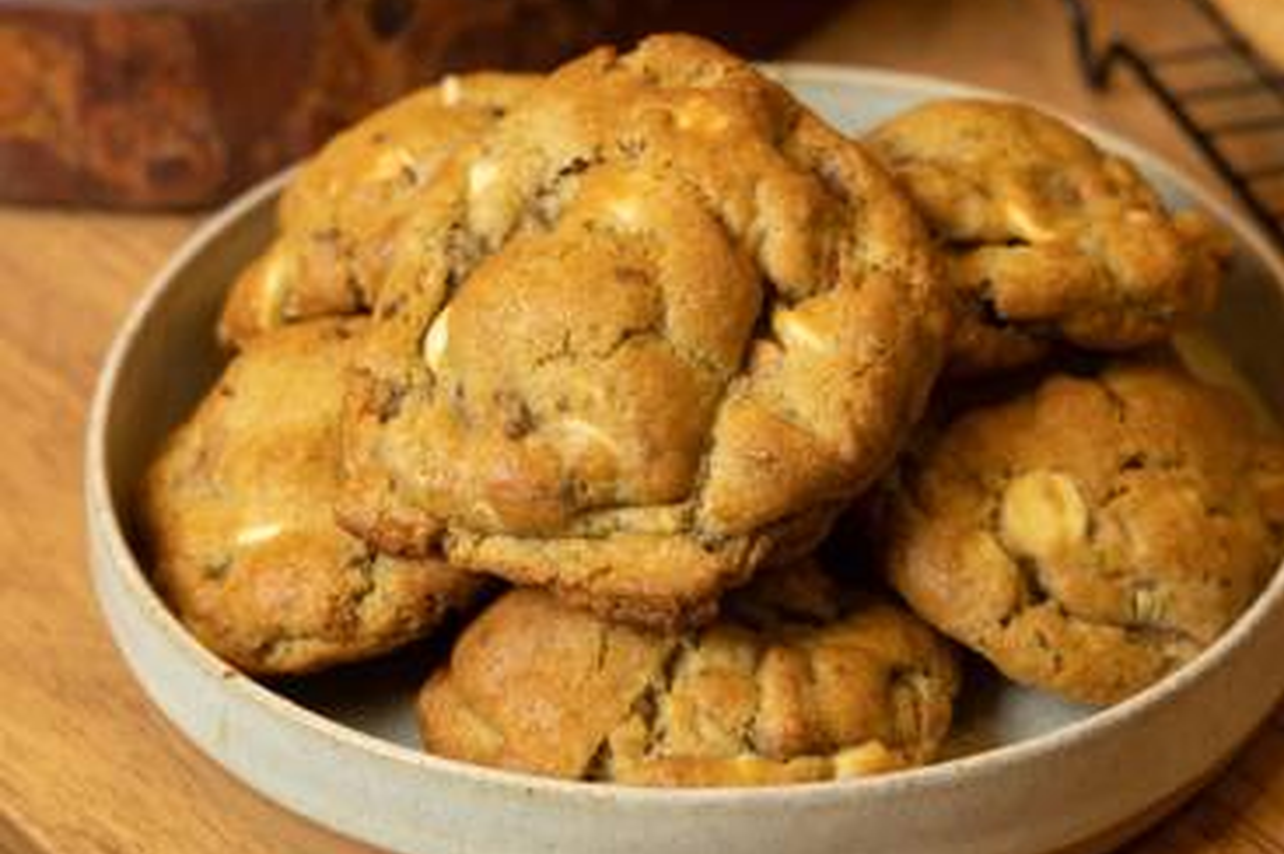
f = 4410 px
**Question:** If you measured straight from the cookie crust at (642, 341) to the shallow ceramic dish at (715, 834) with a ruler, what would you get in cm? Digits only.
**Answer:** 8

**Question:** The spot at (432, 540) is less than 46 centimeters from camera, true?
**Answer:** No

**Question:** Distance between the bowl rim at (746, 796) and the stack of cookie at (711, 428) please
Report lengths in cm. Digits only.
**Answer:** 6

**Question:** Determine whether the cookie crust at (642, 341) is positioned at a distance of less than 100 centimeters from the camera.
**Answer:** Yes

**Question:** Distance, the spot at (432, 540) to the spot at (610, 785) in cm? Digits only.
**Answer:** 5

